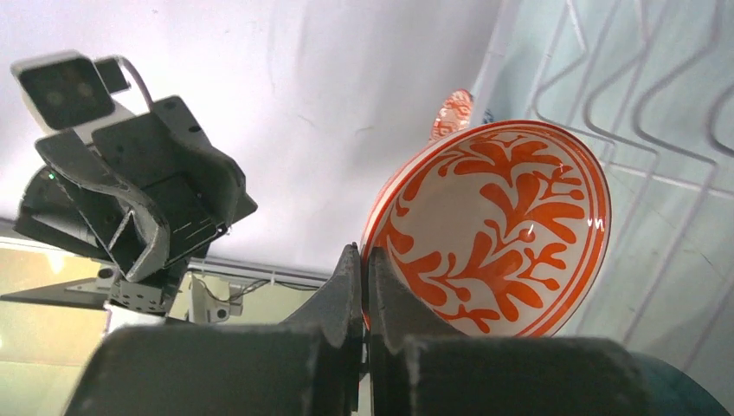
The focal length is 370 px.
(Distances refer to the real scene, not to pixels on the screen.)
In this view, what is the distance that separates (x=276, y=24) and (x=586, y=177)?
49.5cm

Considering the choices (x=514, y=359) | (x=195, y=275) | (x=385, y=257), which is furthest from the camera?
(x=195, y=275)

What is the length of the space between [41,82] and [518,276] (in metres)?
0.311

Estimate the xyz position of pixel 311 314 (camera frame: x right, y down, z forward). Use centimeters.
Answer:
(-1.3, 2.3, 8.0)

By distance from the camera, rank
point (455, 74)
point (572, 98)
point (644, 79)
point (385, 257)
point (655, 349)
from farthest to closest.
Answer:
point (455, 74)
point (572, 98)
point (644, 79)
point (655, 349)
point (385, 257)

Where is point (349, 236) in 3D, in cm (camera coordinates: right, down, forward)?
(-4.6, 6.2, 81.9)

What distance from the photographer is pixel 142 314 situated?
14.95 inches

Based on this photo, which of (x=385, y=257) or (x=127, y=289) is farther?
(x=127, y=289)

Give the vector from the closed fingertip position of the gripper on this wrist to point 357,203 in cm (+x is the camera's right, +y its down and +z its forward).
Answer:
(-2.5, -2.6, 60.6)

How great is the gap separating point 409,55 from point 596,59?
0.308m

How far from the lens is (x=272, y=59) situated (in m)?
0.558

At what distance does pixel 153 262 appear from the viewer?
0.703 feet

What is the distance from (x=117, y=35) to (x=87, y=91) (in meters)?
0.354

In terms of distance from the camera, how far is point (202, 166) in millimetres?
225

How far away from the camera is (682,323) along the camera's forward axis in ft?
0.653

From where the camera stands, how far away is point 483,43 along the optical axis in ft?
1.796

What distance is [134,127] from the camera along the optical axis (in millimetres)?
258

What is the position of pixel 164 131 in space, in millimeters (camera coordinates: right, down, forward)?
(-142, -53, 256)

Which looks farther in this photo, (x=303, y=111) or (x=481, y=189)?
(x=303, y=111)

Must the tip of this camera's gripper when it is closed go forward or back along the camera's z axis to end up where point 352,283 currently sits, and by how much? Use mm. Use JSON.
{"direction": "back", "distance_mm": 49}

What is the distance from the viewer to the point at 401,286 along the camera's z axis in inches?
3.89

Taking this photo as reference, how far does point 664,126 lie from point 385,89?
420 millimetres

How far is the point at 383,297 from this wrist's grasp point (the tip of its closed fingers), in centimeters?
6.0

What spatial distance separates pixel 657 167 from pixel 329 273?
73.8cm

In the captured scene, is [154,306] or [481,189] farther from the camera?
[154,306]

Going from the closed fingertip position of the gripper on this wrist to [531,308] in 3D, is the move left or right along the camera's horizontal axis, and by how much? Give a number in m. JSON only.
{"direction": "right", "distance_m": 0.077}

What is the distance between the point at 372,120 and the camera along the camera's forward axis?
632 mm
